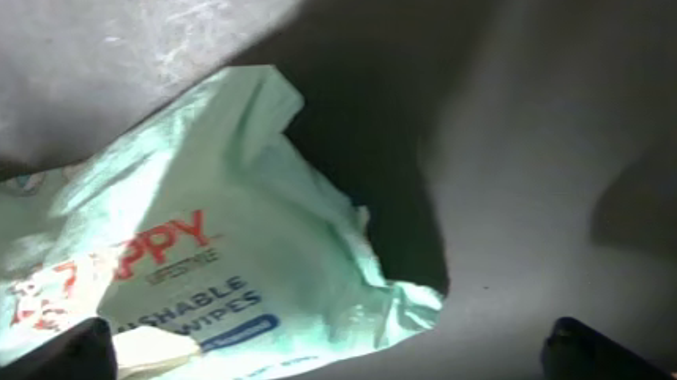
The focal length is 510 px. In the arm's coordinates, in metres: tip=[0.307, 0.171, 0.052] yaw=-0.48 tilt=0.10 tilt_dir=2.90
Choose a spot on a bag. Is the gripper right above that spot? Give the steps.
Bag: at (188, 237)
Going straight down, the gripper lands at: (320, 329)
Offset right in the image ≈ -0.024 m
Offset up in the image ≈ 0.019 m
Image right, in the arm's axes = (cos(yaw), sin(yaw)) = (cos(-0.48), sin(-0.48)) = (0.887, -0.462)
Image up, in the arm's axes = (-sin(yaw), cos(yaw)) = (0.462, 0.887)
Move = offset right × image right + offset up × image up = -0.024 × (0.887, -0.462) + 0.019 × (0.462, 0.887) = (-0.013, 0.028) m
New position = tip + move = (0.307, 0.171) + (-0.013, 0.028) = (0.294, 0.199) m
Distance to move = √((-0.013)² + 0.028²) = 0.031 m
Lined up (within 0.02 m)? 0.031 ≥ 0.02, so no
